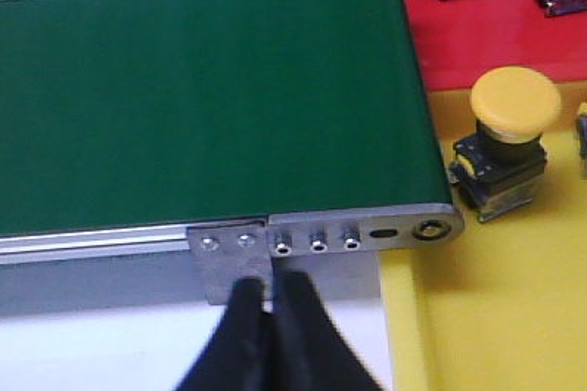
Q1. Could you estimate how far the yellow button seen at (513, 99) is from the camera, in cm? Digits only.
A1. 31.6

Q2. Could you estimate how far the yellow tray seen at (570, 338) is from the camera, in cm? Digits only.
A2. 32.6

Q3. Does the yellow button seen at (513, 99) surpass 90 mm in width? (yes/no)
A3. No

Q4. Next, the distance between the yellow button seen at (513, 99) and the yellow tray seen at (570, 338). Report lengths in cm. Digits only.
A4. 11.0

